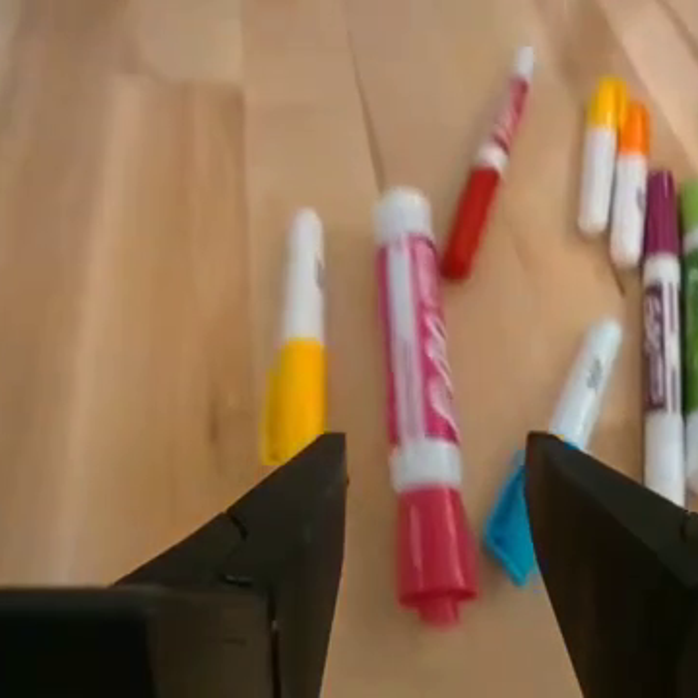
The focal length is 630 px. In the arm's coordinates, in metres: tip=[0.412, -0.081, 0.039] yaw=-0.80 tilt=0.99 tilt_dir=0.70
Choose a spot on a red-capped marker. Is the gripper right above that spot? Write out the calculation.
Red-capped marker: pixel (417, 456)
Where the gripper would land: (414, 527)
Offset right in the picture ≈ 0.000 m
Offset up in the picture ≈ 0.016 m
Picture right, in the arm's axes = (cos(yaw), sin(yaw)) = (cos(-0.80), sin(-0.80)) = (0.697, -0.717)
Picture up, in the arm's axes = (-sin(yaw), cos(yaw)) = (0.717, 0.697)
Move = offset right × picture right + offset up × picture up = 0.000 × (0.697, -0.717) + 0.016 × (0.717, 0.697) = (0.011, 0.011) m
Target = tip + move = (0.412, -0.081) + (0.011, 0.011) = (0.423, -0.070) m
Length of the move = √(0.011² + 0.011²) = 0.016 m
Lined up (within 0.02 m)? 0.016 < 0.02, so yes
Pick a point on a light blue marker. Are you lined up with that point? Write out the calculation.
Light blue marker: pixel (586, 386)
Where the gripper would land: (414, 527)
Offset right in the picture ≈ 0.049 m
Offset up in the picture ≈ 0.045 m
Picture right, in the arm's axes = (cos(yaw), sin(yaw)) = (cos(-0.80), sin(-0.80)) = (0.697, -0.717)
Picture up, in the arm's axes = (-sin(yaw), cos(yaw)) = (0.717, 0.697)
Move = offset right × picture right + offset up × picture up = 0.049 × (0.697, -0.717) + 0.045 × (0.717, 0.697) = (0.066, -0.004) m
Target = tip + move = (0.412, -0.081) + (0.066, -0.004) = (0.478, -0.085) m
Length of the move = √(0.066² + (-0.004)²) = 0.066 m
Lined up (within 0.02 m)? 0.066 ≥ 0.02, so no
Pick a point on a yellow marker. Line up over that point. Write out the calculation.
Yellow marker: pixel (295, 349)
Where the gripper would land: (414, 527)
Offset right in the picture ≈ -0.029 m
Offset up in the picture ≈ 0.046 m
Picture right, in the arm's axes = (cos(yaw), sin(yaw)) = (cos(-0.80), sin(-0.80)) = (0.697, -0.717)
Picture up, in the arm's axes = (-sin(yaw), cos(yaw)) = (0.717, 0.697)
Move = offset right × picture right + offset up × picture up = -0.029 × (0.697, -0.717) + 0.046 × (0.717, 0.697) = (0.013, 0.053) m
Target = tip + move = (0.412, -0.081) + (0.013, 0.053) = (0.425, -0.028) m
Length of the move = √(0.013² + 0.053²) = 0.055 m
Lined up already (within 0.02 m)? 0.055 ≥ 0.02, so no
